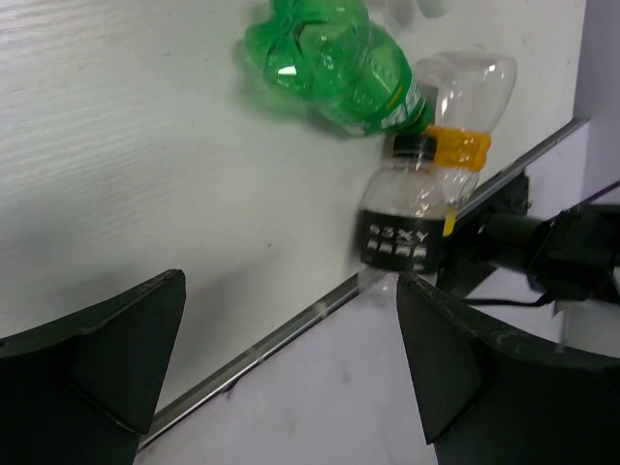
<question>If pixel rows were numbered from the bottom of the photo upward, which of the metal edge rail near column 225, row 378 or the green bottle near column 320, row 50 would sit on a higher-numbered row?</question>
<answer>The green bottle.</answer>
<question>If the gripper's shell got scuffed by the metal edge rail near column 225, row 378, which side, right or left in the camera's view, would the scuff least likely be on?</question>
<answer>Right.</answer>
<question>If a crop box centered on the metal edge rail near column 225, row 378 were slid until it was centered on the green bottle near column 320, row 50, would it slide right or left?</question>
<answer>Right.</answer>
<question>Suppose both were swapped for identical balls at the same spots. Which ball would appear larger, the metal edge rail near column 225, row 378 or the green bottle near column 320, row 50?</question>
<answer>The green bottle.</answer>
